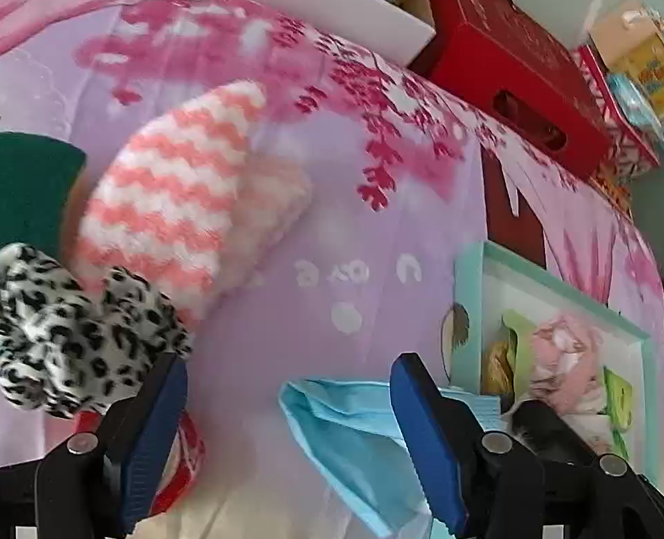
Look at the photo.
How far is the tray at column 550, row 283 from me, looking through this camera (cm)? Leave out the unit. 30.7
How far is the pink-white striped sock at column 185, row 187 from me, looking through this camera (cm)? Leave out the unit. 16.8
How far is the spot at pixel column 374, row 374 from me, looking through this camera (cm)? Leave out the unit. 22.8
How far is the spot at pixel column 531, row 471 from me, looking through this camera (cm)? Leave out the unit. 6.9
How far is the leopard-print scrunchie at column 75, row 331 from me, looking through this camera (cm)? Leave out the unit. 10.0
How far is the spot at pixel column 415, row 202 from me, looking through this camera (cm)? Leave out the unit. 29.4
